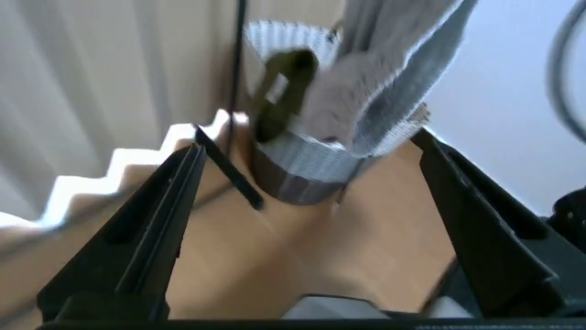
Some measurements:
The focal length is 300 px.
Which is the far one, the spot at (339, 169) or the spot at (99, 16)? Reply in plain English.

That would be the spot at (339, 169).

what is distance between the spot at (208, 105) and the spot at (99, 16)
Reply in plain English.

~40.9 centimeters

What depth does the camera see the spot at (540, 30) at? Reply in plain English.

I'd estimate 94.4 centimeters.

